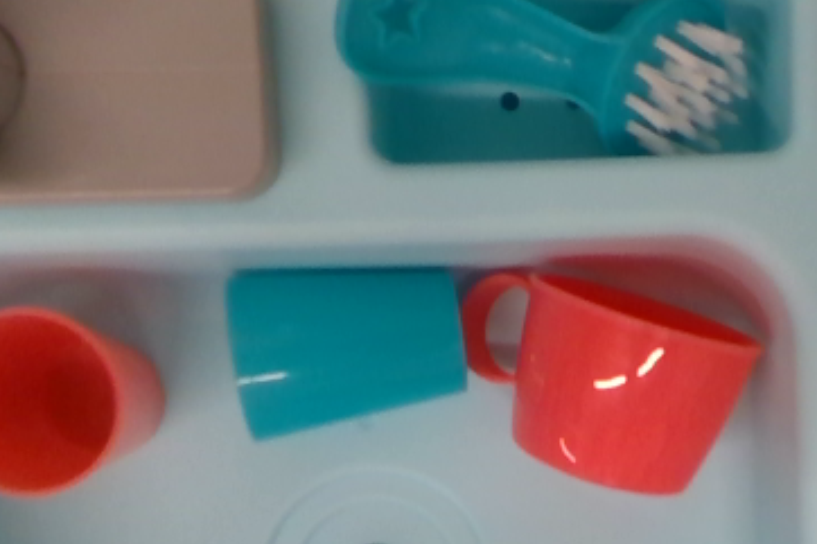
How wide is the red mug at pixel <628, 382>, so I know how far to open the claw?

4 cm

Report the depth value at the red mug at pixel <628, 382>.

31 cm

